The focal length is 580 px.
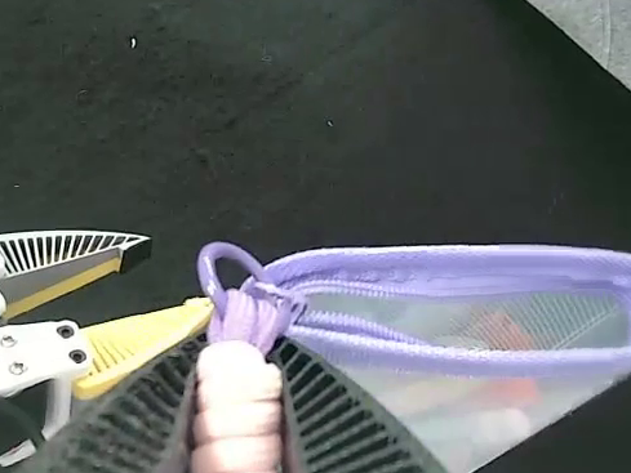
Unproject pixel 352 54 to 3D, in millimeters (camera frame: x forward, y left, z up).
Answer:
(421, -26, 129)

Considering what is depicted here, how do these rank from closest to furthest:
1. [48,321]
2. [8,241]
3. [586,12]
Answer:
[8,241], [48,321], [586,12]

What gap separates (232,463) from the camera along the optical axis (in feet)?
0.315

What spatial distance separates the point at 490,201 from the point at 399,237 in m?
0.068

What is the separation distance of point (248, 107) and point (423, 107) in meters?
0.122

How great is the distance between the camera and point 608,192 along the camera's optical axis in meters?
0.408

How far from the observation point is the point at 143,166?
37.3cm

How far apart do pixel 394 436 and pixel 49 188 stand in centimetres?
32.7

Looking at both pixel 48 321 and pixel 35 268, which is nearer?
pixel 35 268

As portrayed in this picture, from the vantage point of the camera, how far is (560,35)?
0.449 metres

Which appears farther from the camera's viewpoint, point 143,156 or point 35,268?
point 143,156

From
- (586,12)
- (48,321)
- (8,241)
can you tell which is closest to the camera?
(8,241)

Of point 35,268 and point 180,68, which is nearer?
point 35,268

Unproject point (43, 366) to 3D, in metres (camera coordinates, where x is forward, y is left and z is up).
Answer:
(0.171, 0.082, -0.039)

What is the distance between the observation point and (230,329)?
0.118 metres

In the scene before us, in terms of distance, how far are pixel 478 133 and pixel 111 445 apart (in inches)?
14.54

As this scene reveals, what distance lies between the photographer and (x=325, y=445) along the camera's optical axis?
0.091m

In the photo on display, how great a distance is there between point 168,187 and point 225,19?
0.135 m

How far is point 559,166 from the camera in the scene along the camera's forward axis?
0.411 metres

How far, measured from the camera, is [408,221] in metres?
0.384

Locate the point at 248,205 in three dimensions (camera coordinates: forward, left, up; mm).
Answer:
(374, 43, 20)

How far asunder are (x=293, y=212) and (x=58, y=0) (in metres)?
0.227

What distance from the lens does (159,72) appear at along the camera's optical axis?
397 mm
